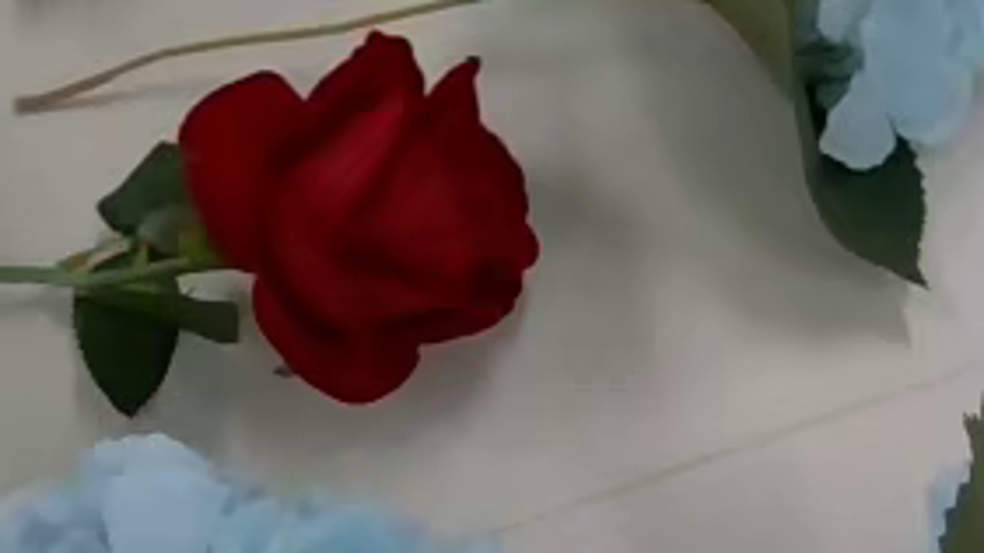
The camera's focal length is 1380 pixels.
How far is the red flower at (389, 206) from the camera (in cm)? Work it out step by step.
Actual size ≈ 7.5 cm
Endpoints: (240, 267), (509, 158)
Apparent size = √((509 - 240)² + (267 - 158)²) = 290 px
Depth = focal length · actual size / apparent size = 1380 · 7.5 / 290 = 35.7 cm
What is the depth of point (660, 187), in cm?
38.9
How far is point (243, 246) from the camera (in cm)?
35.2
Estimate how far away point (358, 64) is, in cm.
35.1
